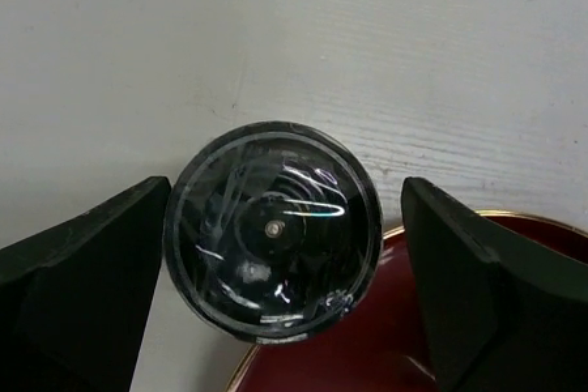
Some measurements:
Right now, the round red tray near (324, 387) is 16.8 cm from the gripper tips.
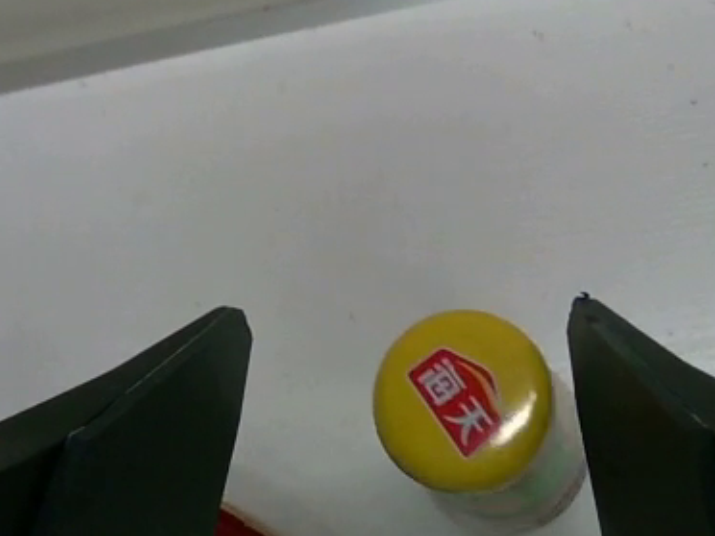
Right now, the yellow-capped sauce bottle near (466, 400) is 2.2 cm from the gripper tips.
